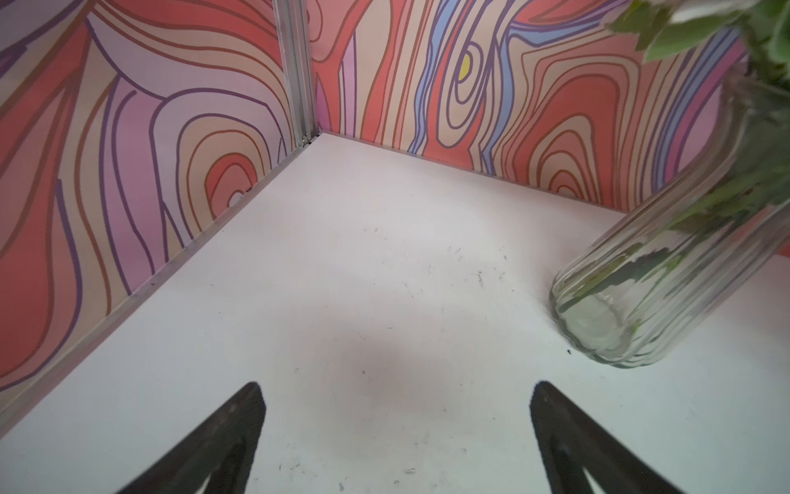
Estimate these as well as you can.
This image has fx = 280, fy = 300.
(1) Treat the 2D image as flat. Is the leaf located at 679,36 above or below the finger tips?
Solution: Above
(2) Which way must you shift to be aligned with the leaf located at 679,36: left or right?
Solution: Right
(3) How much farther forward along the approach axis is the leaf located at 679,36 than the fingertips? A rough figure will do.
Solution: 7 centimeters
